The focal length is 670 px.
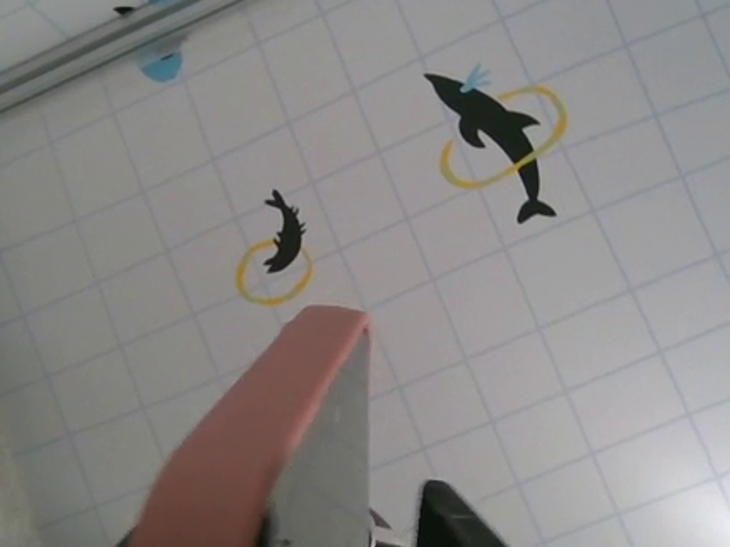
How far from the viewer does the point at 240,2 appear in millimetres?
697

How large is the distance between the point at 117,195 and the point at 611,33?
21.01 inches

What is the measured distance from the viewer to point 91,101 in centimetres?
70.2

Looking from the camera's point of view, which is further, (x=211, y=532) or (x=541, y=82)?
(x=541, y=82)

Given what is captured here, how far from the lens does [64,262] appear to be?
69.0cm

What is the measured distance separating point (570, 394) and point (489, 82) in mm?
321

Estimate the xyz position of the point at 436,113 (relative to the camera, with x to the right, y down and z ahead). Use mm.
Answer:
(72, -163, 697)

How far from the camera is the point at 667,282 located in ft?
2.240

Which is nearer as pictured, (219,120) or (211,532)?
(211,532)

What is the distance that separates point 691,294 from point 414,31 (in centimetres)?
38.0

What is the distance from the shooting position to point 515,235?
688 mm

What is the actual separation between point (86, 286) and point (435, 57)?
0.436m

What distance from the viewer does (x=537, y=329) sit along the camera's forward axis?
0.681 meters

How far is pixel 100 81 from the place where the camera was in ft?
2.308

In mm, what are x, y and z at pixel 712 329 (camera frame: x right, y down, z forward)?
(334, 54, 679)

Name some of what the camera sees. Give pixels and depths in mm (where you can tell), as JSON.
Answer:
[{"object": "screen", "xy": [327, 542]}, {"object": "case", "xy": [212, 525], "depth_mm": 60}]

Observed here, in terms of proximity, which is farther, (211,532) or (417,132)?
(417,132)

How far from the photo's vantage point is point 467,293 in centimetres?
68.4
